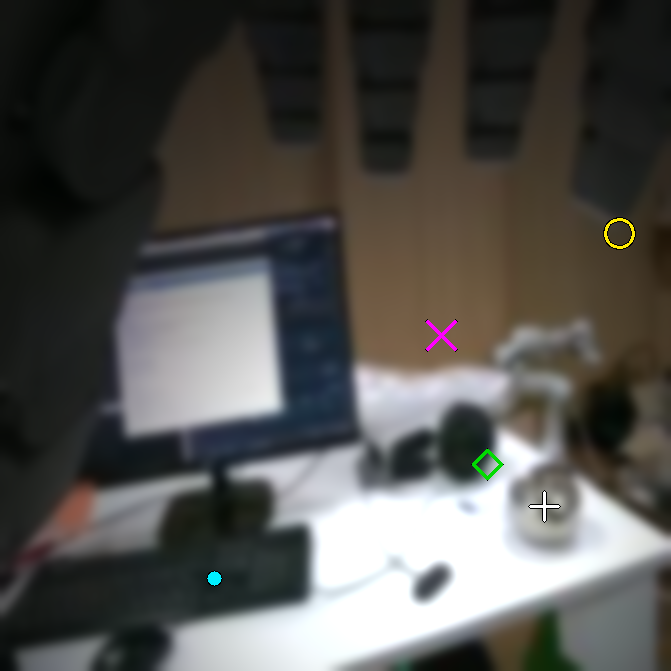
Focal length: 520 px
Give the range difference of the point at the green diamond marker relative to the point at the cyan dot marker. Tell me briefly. Roughly 18.8 centimeters.
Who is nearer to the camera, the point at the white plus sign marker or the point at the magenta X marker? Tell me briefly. The point at the white plus sign marker, by the look of it.
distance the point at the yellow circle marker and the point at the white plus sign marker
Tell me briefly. ~275.2 centimeters
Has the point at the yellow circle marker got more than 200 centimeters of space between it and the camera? Yes.
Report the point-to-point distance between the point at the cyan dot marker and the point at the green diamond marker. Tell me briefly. That's roughly 51.2 centimeters.
